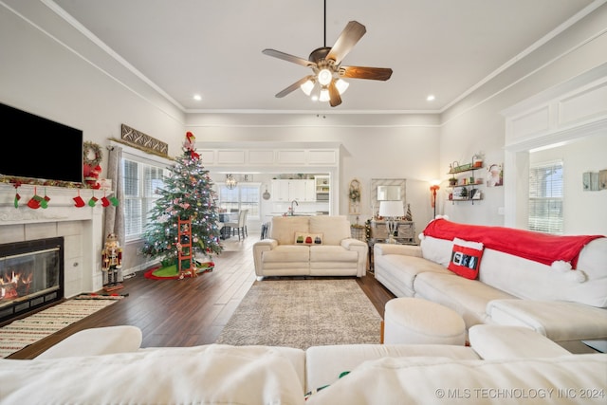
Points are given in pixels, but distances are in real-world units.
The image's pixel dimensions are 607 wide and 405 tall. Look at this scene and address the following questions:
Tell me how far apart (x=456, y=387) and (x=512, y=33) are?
4.39 m

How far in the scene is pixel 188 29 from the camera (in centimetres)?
309

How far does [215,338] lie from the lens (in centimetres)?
221

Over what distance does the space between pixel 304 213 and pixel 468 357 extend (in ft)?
28.6

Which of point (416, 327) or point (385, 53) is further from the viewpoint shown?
point (385, 53)

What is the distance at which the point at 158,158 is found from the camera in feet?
15.5

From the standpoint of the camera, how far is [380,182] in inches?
228

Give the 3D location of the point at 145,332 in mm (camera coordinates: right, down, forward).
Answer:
(-1451, 1194, 2303)

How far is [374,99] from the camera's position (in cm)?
509

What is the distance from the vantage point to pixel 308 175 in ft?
32.1

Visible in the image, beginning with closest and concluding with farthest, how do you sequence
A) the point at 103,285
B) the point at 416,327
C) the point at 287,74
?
the point at 416,327, the point at 103,285, the point at 287,74

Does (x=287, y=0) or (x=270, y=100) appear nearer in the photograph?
(x=287, y=0)

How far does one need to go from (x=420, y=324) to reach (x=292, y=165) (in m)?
4.58

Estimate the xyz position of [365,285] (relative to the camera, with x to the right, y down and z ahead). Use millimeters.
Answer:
(886, 1191, 3574)

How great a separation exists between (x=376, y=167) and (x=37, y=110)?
5.48 metres

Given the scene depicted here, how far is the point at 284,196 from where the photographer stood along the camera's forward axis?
9.86 meters

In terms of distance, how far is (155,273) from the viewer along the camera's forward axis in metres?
4.07

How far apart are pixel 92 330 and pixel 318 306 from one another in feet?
7.22

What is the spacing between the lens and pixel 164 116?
16.1ft

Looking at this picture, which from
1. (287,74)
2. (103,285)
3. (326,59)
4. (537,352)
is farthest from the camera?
(287,74)

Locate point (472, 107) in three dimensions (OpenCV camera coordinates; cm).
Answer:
(315, -176, 466)

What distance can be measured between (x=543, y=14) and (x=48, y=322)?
6.13 metres

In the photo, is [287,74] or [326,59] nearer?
[326,59]
